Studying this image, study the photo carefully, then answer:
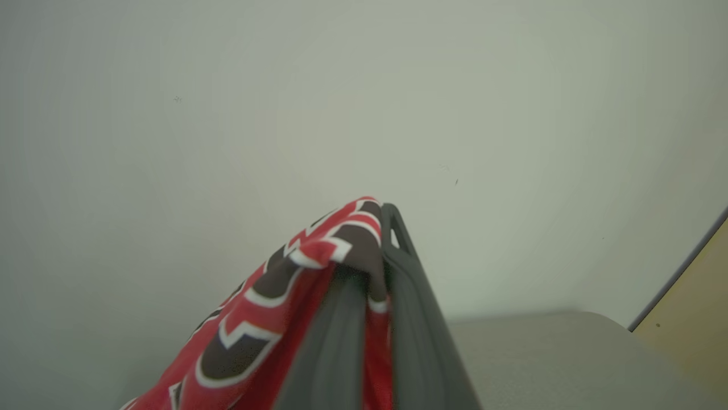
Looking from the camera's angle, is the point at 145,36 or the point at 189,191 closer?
the point at 145,36

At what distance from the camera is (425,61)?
0.931 ft

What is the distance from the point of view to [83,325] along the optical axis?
319 millimetres

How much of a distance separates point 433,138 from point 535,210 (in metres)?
0.25

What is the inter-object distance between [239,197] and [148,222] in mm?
93

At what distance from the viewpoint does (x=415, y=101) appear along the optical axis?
0.991ft

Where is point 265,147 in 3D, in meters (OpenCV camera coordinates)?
(-0.100, -0.053, 0.280)

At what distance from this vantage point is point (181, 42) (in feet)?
0.72

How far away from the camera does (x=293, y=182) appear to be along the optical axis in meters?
0.31

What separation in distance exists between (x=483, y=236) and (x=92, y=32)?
19.81 inches

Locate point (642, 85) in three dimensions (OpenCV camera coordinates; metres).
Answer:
(0.401, -0.168, 0.392)

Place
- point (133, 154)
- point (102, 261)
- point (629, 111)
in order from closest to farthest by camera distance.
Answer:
point (133, 154), point (102, 261), point (629, 111)

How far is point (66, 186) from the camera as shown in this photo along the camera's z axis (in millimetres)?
243

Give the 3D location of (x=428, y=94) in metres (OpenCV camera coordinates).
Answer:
(0.068, -0.115, 0.303)

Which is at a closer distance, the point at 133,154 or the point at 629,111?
the point at 133,154

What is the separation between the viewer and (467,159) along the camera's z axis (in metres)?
0.36

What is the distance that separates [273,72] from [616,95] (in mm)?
456

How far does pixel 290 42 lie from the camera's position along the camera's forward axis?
0.24 metres

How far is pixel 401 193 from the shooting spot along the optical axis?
0.36 m

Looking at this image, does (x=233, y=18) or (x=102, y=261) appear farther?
(x=102, y=261)

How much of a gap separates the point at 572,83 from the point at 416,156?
223mm

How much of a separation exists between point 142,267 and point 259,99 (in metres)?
0.23

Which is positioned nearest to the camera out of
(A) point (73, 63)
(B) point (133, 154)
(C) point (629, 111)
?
(A) point (73, 63)
